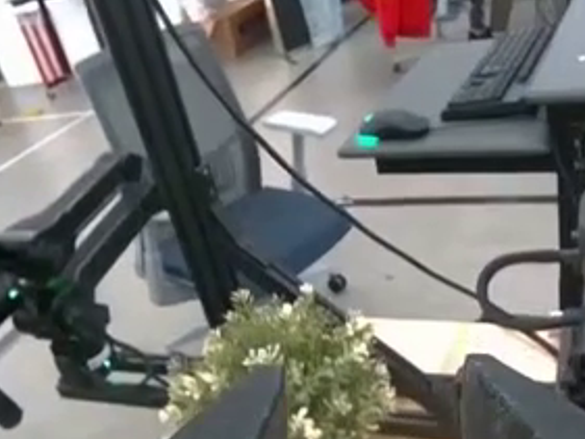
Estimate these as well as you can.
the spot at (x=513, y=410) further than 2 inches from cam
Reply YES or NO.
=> YES
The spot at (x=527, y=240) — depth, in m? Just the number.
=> 2.448
